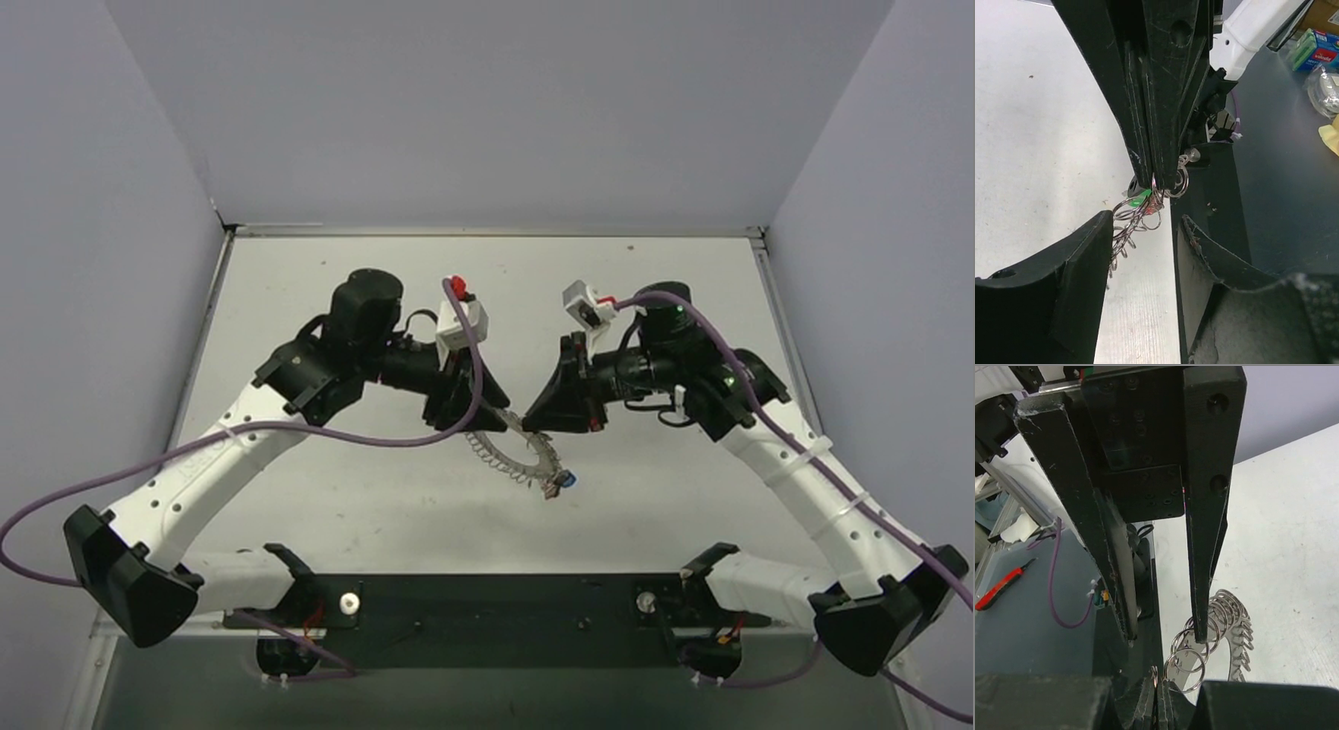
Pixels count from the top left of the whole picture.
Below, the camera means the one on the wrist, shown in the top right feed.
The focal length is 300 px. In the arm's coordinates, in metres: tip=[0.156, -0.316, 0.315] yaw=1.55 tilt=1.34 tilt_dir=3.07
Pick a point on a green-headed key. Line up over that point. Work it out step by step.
Green-headed key: at (1136, 201)
Where the gripper would land: (1100, 288)
Error right in the image ≈ -0.001 m
Error up in the image ≈ 0.015 m
Image right, in the arm's axes = (cos(yaw), sin(yaw)) = (cos(1.55), sin(1.55)) = (0.021, 1.000)
Image up, in the arm's axes = (-sin(yaw), cos(yaw)) = (-1.000, 0.021)
Move = error right · image right + error up · image up = -0.001 · (0.021, 1.000) + 0.015 · (-1.000, 0.021) = (-0.015, -0.001) m
Target = tip + move = (0.156, -0.316) + (-0.015, -0.001) = (0.141, -0.317) m
Distance to move = √((-0.015)² + (-0.001)²) = 0.015 m
Lined up before the move (within 0.02 m)? 0.015 < 0.02, so yes
